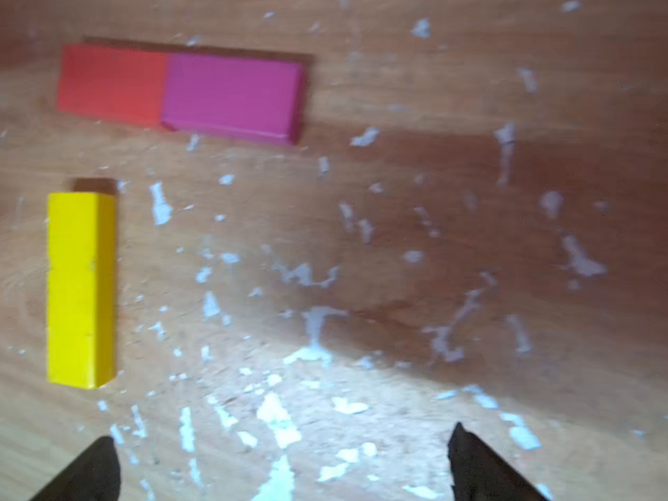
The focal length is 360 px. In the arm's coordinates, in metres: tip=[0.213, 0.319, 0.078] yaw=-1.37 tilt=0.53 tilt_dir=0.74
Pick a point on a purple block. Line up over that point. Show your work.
Purple block: at (234, 97)
Spot straight below the gripper: (330, 373)
Error right in the image ≈ -0.039 m
Error up in the image ≈ 0.111 m
Image right, in the arm's axes = (cos(yaw), sin(yaw)) = (cos(-1.37), sin(-1.37)) = (0.199, -0.980)
Image up, in the arm's axes = (-sin(yaw), cos(yaw)) = (0.980, 0.199)
Move = error right × image right + error up × image up = -0.039 × (0.199, -0.980) + 0.111 × (0.980, 0.199) = (0.101, 0.060) m
Goal = tip + move = (0.213, 0.319) + (0.101, 0.060) = (0.314, 0.379) m
Distance to move = √(0.101² + 0.060²) = 0.117 m
Lined up before the move (within 0.02 m)? 0.117 ≥ 0.02, so no
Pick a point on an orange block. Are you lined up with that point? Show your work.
Orange block: at (111, 79)
Spot straight below the gripper: (330, 373)
Error right in the image ≈ -0.101 m
Error up in the image ≈ 0.126 m
Image right, in the arm's axes = (cos(yaw), sin(yaw)) = (cos(-1.37), sin(-1.37)) = (0.199, -0.980)
Image up, in the arm's axes = (-sin(yaw), cos(yaw)) = (0.980, 0.199)
Move = error right × image right + error up × image up = -0.101 × (0.199, -0.980) + 0.126 × (0.980, 0.199) = (0.103, 0.124) m
Goal = tip + move = (0.213, 0.319) + (0.103, 0.124) = (0.316, 0.443) m
Distance to move = √(0.103² + 0.124²) = 0.161 m
Lined up (within 0.02 m)? 0.161 ≥ 0.02, so no
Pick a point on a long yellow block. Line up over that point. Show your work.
Long yellow block: at (82, 214)
Spot straight below the gripper: (330, 373)
Error right in the image ≈ -0.121 m
Error up in the image ≈ 0.067 m
Image right, in the arm's axes = (cos(yaw), sin(yaw)) = (cos(-1.37), sin(-1.37)) = (0.199, -0.980)
Image up, in the arm's axes = (-sin(yaw), cos(yaw)) = (0.980, 0.199)
Move = error right × image right + error up × image up = -0.121 × (0.199, -0.980) + 0.067 × (0.980, 0.199) = (0.042, 0.132) m
Goal = tip + move = (0.213, 0.319) + (0.042, 0.132) = (0.255, 0.451) m
Distance to move = √(0.042² + 0.132²) = 0.139 m
Lined up before the move (within 0.02 m)? 0.139 ≥ 0.02, so no
